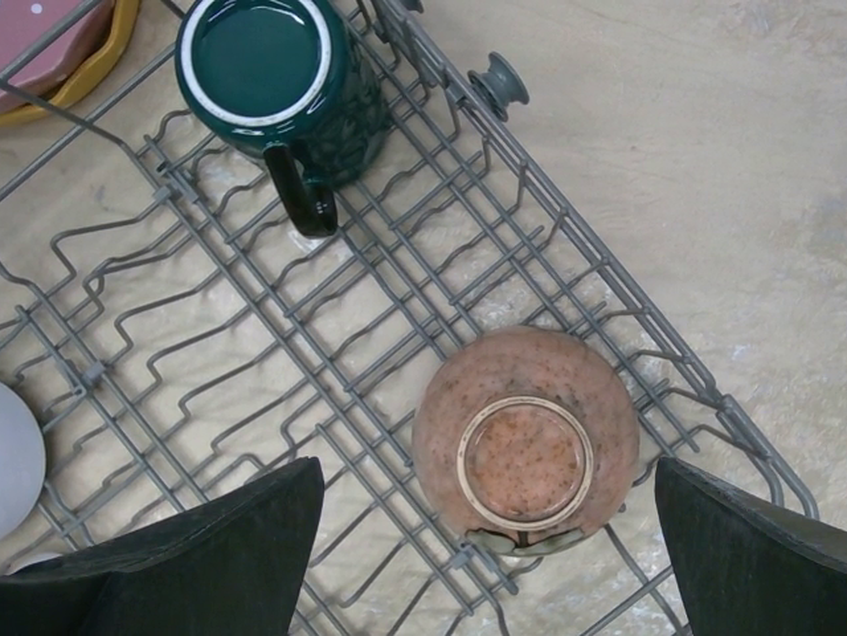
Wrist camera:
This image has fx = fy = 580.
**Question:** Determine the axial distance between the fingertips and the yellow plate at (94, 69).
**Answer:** 27.4 centimetres.

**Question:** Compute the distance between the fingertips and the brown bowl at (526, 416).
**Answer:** 13.4 centimetres.

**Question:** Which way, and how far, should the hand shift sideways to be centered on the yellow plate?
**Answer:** 23.5 centimetres left.

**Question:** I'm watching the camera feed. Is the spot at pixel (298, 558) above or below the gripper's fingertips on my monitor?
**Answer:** Below.

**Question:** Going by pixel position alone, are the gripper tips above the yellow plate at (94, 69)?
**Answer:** No.

